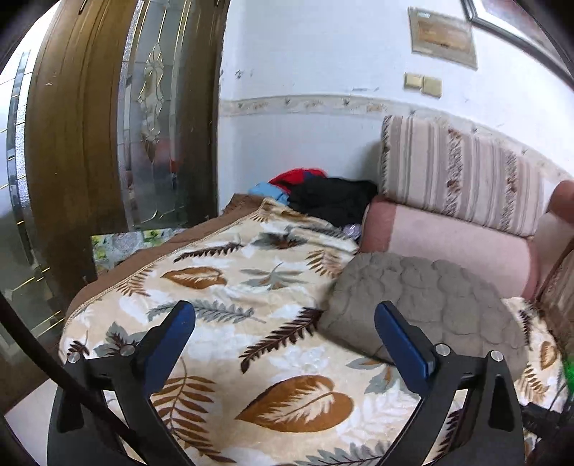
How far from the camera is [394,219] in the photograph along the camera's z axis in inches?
25.63

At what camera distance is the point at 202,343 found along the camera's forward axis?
1.134ft

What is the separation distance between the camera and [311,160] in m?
0.97

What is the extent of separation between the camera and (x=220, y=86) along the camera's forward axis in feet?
3.07

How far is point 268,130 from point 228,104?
302 mm

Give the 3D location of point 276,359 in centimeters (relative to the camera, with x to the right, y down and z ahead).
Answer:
(-1.6, 20.5, 33.7)

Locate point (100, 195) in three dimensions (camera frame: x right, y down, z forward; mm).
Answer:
(-748, -178, 646)

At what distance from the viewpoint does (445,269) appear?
0.43m

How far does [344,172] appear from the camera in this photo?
3.006ft

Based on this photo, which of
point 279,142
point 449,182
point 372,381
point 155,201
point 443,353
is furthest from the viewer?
point 279,142

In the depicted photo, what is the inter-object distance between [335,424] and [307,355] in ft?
0.46

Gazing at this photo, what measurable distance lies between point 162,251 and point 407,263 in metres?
0.69

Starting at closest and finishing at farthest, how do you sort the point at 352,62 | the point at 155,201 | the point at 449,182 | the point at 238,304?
the point at 238,304
the point at 449,182
the point at 352,62
the point at 155,201

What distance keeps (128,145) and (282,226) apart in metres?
0.74

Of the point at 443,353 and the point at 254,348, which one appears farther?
the point at 254,348

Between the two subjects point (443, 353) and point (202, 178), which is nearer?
point (443, 353)

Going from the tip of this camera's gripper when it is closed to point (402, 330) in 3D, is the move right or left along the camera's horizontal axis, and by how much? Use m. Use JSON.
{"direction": "right", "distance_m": 0.053}

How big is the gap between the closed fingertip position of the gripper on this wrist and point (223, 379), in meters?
0.26

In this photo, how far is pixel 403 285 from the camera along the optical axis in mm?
388

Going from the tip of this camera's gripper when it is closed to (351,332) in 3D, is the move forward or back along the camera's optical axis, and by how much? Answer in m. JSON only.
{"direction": "forward", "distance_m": 0.183}

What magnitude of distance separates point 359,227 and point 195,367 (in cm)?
66.6

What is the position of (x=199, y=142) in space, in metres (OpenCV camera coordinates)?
(-0.453, -0.509, 1.013)

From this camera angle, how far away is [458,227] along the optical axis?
563mm

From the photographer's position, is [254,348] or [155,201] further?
[155,201]

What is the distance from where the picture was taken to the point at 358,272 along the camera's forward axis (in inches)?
17.93

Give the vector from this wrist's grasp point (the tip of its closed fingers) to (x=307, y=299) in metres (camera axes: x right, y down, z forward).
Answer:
(0.048, 0.095, 0.336)

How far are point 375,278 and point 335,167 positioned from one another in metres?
0.65
